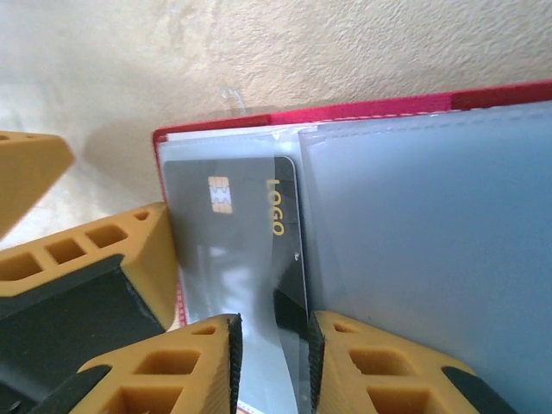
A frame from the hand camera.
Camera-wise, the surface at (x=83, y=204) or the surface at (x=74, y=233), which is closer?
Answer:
The surface at (x=74, y=233)
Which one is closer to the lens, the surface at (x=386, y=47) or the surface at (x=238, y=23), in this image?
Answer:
The surface at (x=386, y=47)
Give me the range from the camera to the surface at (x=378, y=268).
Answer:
2.9 in
